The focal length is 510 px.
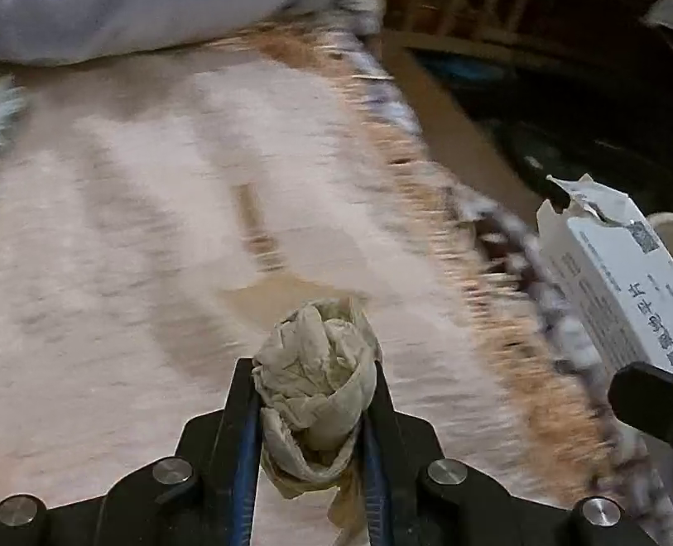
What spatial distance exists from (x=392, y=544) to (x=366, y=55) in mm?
366

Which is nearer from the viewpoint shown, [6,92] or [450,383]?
[450,383]

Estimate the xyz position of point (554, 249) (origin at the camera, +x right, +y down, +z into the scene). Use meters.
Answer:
(0.070, -0.007, 0.153)

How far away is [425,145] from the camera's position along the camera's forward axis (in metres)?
0.352

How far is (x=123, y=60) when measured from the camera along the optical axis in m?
0.331

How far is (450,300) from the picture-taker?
25.3cm

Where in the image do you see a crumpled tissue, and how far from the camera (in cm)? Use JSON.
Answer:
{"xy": [314, 377], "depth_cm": 10.7}

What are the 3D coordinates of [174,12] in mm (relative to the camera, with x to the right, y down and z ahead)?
(-106, -173, 296)

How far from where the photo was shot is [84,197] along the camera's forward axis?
10.25 inches

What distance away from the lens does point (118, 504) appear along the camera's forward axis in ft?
0.231

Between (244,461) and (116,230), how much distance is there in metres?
0.199

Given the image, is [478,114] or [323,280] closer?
[323,280]

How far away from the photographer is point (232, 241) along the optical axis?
0.260 meters

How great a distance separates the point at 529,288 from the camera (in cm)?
26.6

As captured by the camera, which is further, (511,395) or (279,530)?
(511,395)

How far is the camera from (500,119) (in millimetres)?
1263

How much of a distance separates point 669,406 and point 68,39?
357mm

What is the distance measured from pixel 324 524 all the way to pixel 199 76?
0.955ft
